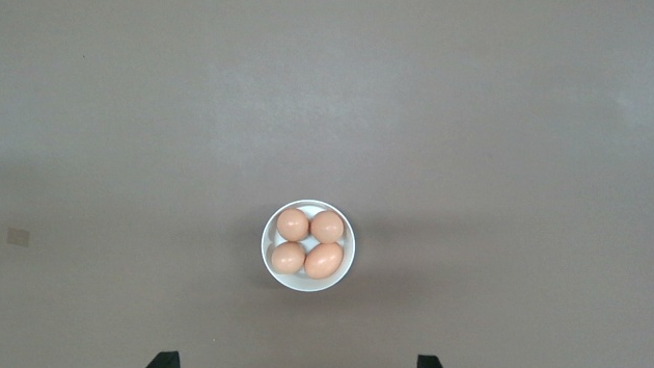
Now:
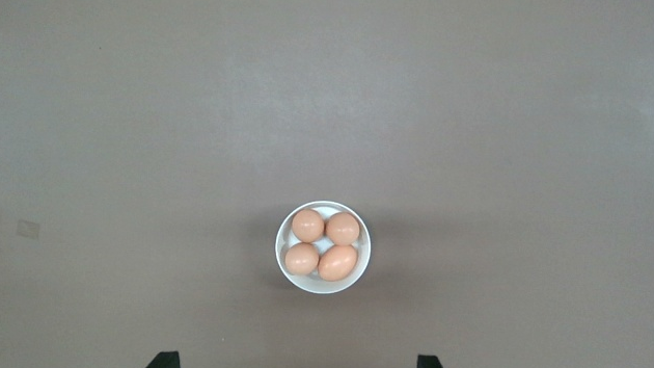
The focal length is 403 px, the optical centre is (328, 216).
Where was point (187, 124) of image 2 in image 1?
[171, 128]
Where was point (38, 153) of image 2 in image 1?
[26, 161]
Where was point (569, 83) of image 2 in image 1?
[547, 77]
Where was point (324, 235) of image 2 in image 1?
[309, 233]
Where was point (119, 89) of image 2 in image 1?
[104, 96]
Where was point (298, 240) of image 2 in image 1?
[284, 239]
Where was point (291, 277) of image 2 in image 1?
[277, 275]
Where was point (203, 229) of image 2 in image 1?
[191, 231]
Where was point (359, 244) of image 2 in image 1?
[344, 242]
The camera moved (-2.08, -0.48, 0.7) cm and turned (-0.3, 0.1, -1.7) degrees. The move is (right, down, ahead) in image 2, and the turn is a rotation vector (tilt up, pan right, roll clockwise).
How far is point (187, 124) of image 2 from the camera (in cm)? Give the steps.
Same point in image 1: (171, 128)
Lens distortion: small
Without the rotation = (171, 128) rotated by (0.3, -0.1, 1.7) degrees = (173, 121)
Parallax in x = 173 - 187 = -14 px
Pixels from centre = 173 - 328 = -155 px
Depth = (focal length · move right - pixels from centre · move ahead) / parallax = (403 · (-2.08) - (-155) · 0.7) / (-14) = (-838.24 - (-108.5)) / (-14) = -729.74 / (-14) = 52.1 cm
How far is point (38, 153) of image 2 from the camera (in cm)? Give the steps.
Same point in image 1: (26, 161)
Lens distortion: small
Without the rotation = (26, 161) rotated by (0.3, -0.1, 1.7) degrees = (26, 150)
Parallax in x = 26 - 38 = -12 px
Pixels from centre = 26 - 328 = -302 px
Depth = (focal length · move right - pixels from centre · move ahead) / parallax = (403 · (-2.08) - (-302) · 0.7) / (-12) = (-838.24 - (-211.4)) / (-12) = -626.84 / (-12) = 52.2 cm
